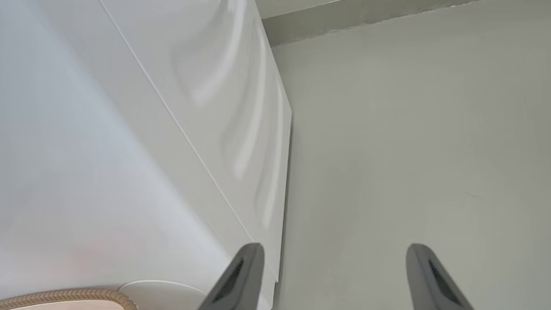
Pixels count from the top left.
Of the spot at pixel (37, 12) and the spot at pixel (262, 1), which is a longer way from the camera? Use a full sentence. Between the spot at pixel (37, 12) and the spot at pixel (262, 1), the object deeper in the scene is the spot at pixel (262, 1).
Does the gap between the lens and the spot at pixel (281, 51) exceed 50 inches? Reply YES or NO. NO
What's the range from the camera to the spot at pixel (94, 205)? Use a full sentence. The distance between the lens and the spot at pixel (94, 205) is 12 inches.
Which lies at the greater depth: the spot at pixel (300, 58) or the spot at pixel (50, 77)? Use a full sentence. Ranking the spot at pixel (300, 58) and the spot at pixel (50, 77) by depth, the farther comes out as the spot at pixel (300, 58).
If you measured straight from the spot at pixel (37, 12) to the spot at pixel (202, 242) with a ruler, what would you get? Reply in plain English. Straight-line distance, the spot at pixel (37, 12) to the spot at pixel (202, 242): 8 inches.
